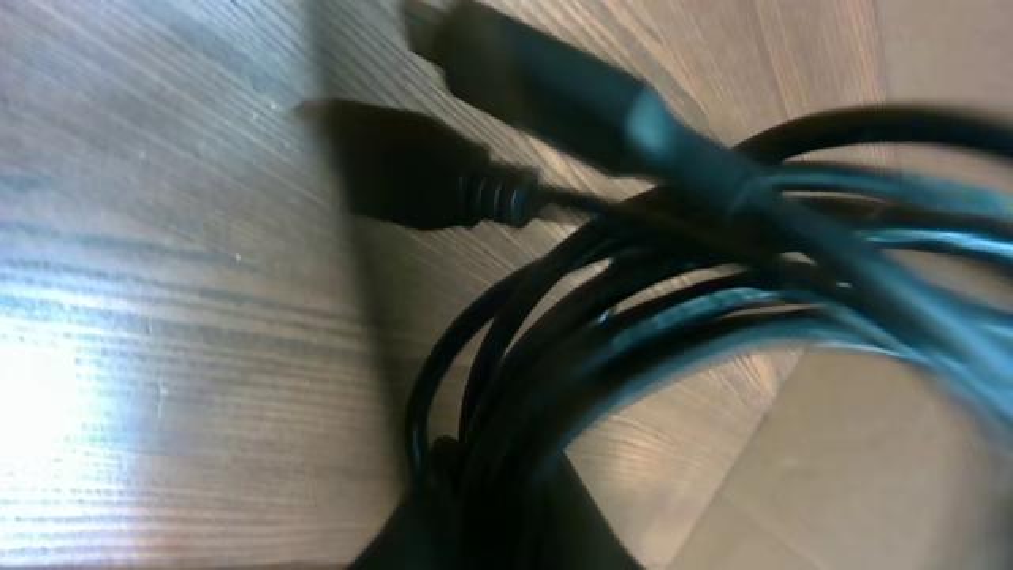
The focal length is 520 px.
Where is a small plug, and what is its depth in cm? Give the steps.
Location: (423, 182)
Edge pixels: (406, 224), (433, 118)
Apparent span = sqrt((433 - 406)^2 + (224 - 118)^2) = 109 px
Actual span ≈ 6.6 cm
Distance = focal length * actual span / apparent span = 520 * 6.6 / 109 = 31.5 cm
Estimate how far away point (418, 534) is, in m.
0.061
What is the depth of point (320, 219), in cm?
29.0
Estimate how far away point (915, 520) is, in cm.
72.3
